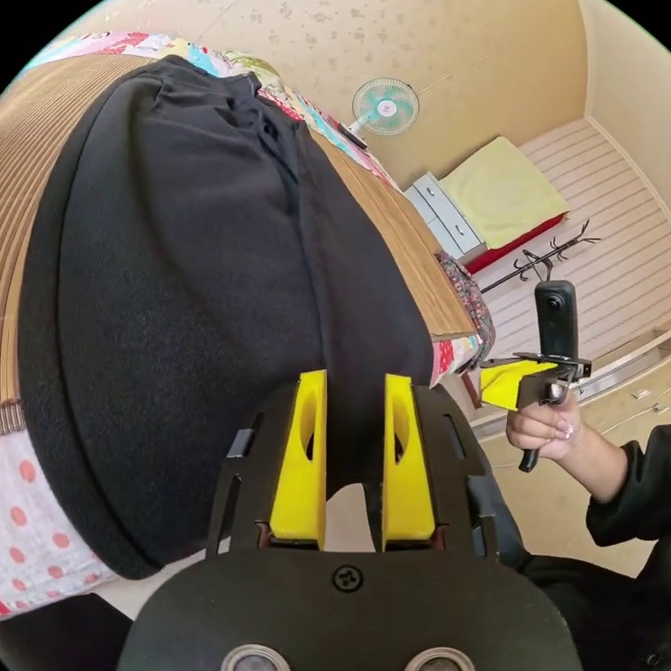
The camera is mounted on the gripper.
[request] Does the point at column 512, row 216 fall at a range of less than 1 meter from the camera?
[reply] nope
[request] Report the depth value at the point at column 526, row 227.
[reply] roughly 1.77 meters
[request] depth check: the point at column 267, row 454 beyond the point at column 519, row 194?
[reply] nope
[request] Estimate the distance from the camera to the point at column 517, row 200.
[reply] roughly 1.78 meters
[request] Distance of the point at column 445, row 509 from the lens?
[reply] roughly 0.06 meters
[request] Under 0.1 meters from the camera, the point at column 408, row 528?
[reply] yep
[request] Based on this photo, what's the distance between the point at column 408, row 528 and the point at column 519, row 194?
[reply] roughly 2.72 meters
